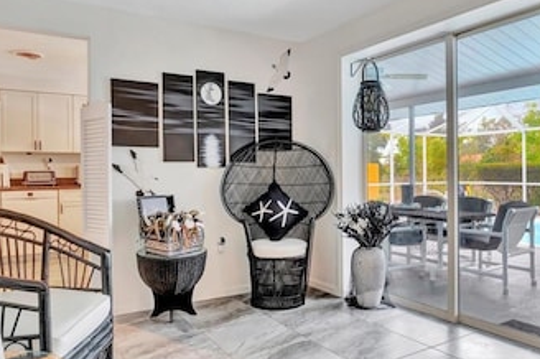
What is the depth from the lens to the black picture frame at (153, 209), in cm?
357.9
